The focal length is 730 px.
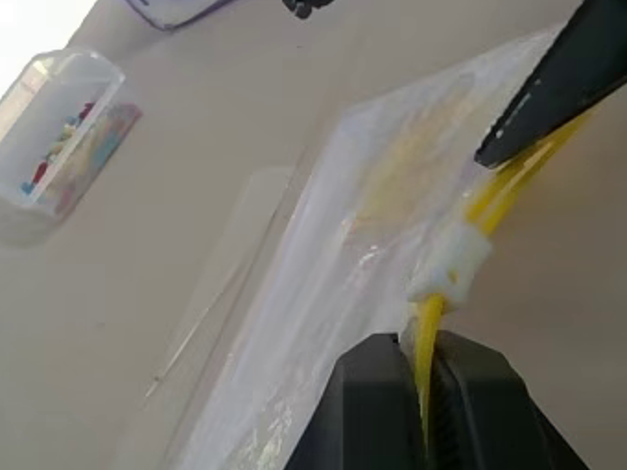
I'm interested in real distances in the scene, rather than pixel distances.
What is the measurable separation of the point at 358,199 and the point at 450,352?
177 millimetres

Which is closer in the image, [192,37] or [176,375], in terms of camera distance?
[176,375]

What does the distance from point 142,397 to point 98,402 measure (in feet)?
0.10

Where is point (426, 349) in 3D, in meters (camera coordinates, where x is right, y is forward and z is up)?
(0.014, 0.086, -0.014)

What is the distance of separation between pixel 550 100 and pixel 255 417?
16.0 centimetres

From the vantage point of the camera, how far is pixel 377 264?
9.14 inches

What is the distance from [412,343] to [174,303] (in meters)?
0.23

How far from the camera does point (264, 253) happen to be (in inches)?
10.93

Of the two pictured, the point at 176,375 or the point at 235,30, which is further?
the point at 235,30

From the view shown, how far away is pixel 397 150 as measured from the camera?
0.26 metres

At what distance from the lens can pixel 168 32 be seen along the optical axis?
0.49m

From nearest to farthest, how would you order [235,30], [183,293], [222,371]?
[222,371], [183,293], [235,30]

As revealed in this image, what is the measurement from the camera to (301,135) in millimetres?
310

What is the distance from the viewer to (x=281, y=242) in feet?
0.90

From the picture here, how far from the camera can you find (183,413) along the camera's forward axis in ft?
0.84

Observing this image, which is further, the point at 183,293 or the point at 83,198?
the point at 83,198

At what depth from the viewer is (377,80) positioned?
0.968ft

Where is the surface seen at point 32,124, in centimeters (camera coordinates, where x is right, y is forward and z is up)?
(-17.4, 46.0, 6.8)

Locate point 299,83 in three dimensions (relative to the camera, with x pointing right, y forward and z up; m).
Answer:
(-0.006, 0.337, 0.068)

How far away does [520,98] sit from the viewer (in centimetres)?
10.2

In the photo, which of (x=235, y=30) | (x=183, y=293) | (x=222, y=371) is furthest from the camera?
(x=235, y=30)

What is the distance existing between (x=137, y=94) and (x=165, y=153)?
3.62 inches

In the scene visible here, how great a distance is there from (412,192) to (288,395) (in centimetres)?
7.8
